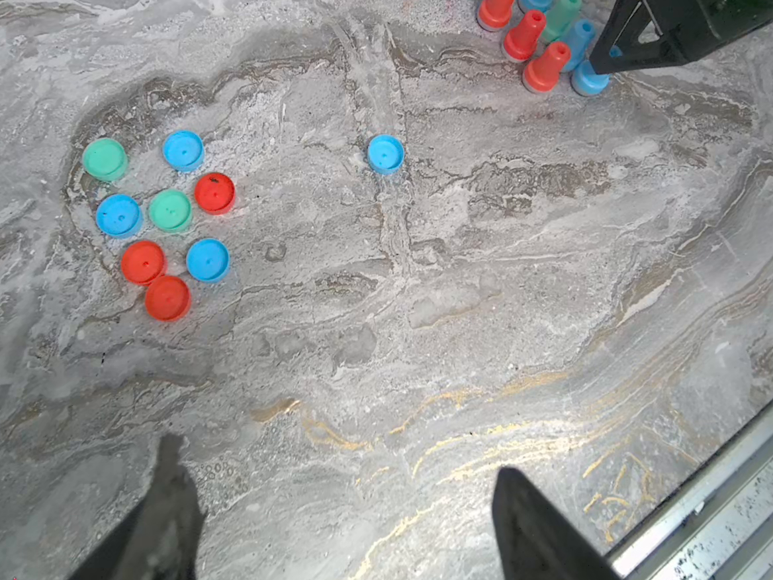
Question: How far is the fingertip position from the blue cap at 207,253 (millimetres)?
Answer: Approx. 214 millimetres

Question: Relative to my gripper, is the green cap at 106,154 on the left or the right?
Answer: Left

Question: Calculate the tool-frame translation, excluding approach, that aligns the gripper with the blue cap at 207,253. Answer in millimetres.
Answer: Left: 88 millimetres, down: 46 millimetres

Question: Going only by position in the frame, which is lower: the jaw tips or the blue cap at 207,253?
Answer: The jaw tips

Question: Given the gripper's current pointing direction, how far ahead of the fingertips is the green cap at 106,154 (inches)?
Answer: Approx. 9.0 inches

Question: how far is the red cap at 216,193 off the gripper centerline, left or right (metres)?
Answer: Left: 0.086 metres

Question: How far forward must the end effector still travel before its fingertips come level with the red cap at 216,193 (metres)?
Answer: Approx. 0.217 metres

